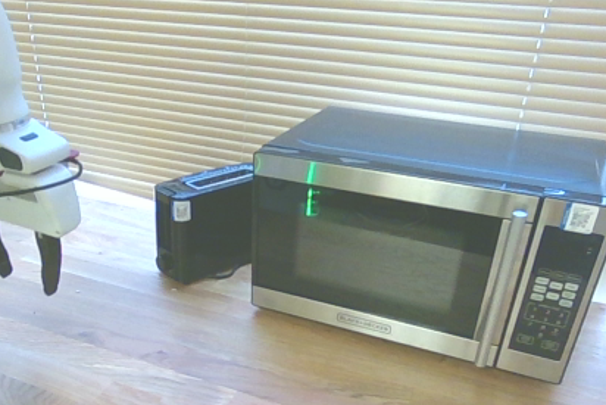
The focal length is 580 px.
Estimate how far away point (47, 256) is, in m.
0.70
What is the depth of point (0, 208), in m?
0.69
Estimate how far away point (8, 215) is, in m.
0.69
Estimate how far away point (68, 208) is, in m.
0.66
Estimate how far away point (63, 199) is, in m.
0.65
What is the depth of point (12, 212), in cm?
68.2
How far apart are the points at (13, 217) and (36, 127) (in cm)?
10.8
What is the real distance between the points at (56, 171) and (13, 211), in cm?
8.1
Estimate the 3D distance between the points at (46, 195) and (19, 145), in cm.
5.9
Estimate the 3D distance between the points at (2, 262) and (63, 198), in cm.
18.3
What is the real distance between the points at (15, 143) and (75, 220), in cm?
10.3
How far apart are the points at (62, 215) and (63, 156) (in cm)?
6.5
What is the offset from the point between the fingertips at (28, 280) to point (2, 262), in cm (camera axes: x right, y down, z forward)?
-3.7, -2.4, 0.5
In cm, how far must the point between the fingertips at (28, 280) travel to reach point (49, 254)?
8.2
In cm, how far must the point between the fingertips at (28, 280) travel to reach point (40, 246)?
8.6
